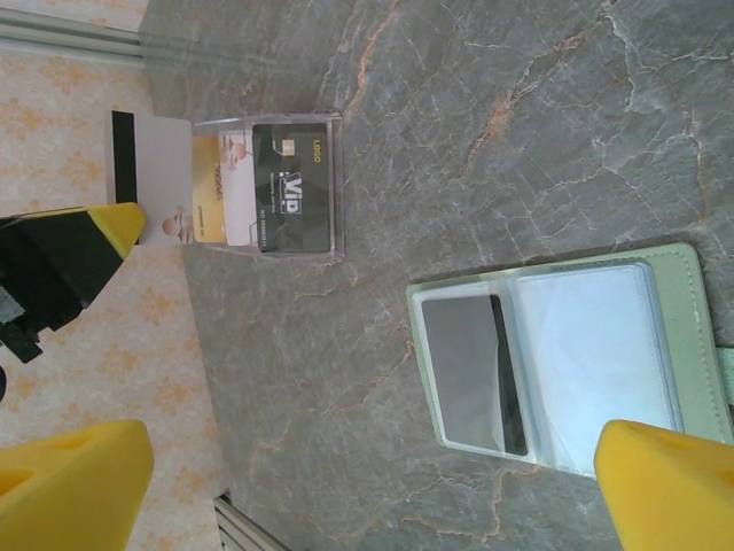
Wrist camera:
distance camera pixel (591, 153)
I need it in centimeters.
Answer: Approx. 19.2 cm.
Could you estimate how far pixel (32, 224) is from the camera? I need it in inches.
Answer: Approx. 9.4 in.
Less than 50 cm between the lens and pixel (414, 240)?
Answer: Yes.
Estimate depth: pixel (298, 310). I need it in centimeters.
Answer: Approx. 40.8 cm.
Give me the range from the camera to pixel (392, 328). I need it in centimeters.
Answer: Approx. 31.1 cm.
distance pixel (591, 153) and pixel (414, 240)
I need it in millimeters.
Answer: Approx. 117 mm.
